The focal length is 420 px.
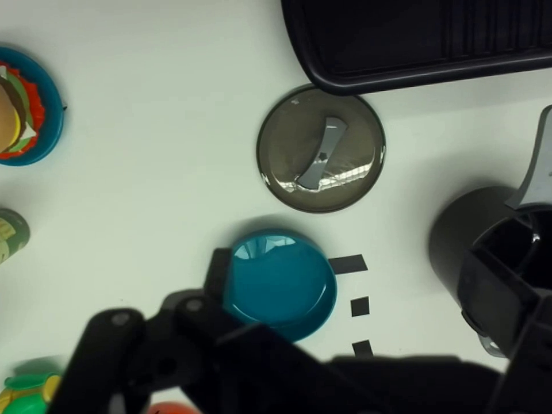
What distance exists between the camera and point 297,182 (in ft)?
1.248

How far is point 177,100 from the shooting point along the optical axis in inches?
14.15

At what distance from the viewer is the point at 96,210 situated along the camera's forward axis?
39.0 cm

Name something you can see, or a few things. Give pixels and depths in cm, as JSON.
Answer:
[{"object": "black ribbed tray", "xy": [410, 80], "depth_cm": 32.4}, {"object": "teal frying pan", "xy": [284, 282], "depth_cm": 41.2}]

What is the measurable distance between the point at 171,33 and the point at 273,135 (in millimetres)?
117

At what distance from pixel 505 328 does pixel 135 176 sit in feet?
1.065

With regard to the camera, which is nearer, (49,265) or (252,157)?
(252,157)

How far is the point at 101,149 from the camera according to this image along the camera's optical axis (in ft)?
1.221

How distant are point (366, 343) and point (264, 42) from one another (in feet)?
1.021

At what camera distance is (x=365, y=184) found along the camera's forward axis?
0.383 metres

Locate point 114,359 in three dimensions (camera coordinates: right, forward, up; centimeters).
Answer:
(-3.6, 9.3, -3.4)

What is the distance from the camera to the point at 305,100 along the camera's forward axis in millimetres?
357

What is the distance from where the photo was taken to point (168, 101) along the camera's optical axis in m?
0.360

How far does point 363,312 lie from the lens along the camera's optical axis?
0.431 metres

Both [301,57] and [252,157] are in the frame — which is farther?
[252,157]

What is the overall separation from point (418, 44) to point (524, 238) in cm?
20.4

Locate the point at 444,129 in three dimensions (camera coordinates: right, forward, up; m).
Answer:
(0.145, 0.371, 0.068)

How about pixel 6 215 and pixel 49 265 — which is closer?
pixel 6 215
